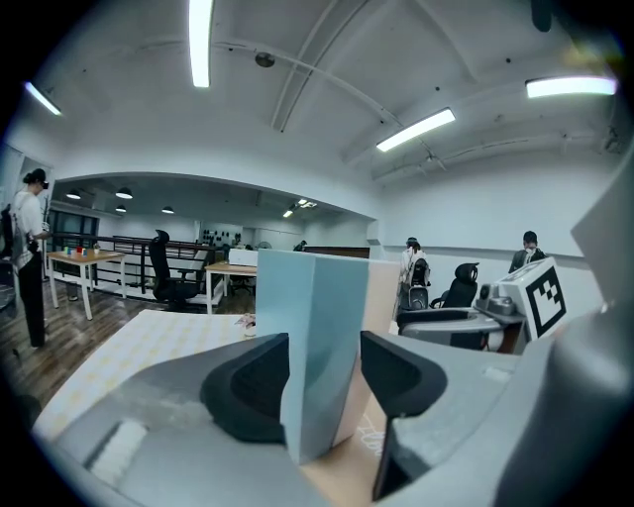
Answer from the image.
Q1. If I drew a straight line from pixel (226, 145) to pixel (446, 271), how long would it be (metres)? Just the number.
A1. 4.53

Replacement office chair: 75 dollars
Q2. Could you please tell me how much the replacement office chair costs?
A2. 75 dollars

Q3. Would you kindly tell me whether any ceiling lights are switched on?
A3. Yes, several are on

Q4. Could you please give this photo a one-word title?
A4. Workspace

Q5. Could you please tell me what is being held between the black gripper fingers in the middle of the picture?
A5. A light blue box

